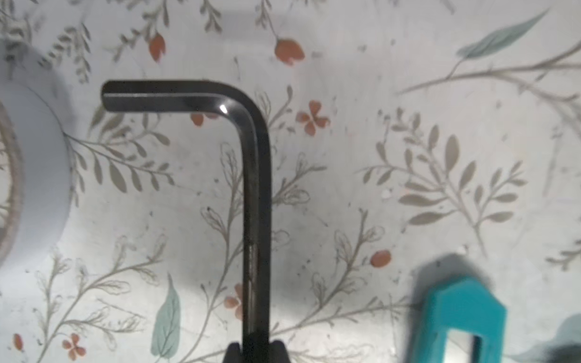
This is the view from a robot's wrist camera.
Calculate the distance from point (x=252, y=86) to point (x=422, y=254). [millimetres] 88 millimetres
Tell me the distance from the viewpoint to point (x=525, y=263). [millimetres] 120 millimetres
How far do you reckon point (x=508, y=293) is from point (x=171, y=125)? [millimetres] 140 millimetres
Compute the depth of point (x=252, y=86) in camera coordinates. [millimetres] 128 millimetres
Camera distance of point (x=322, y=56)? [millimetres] 124 millimetres
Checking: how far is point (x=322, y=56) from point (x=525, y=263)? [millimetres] 99 millimetres
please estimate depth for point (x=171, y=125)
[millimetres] 132 millimetres
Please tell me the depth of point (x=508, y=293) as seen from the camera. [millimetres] 121 millimetres
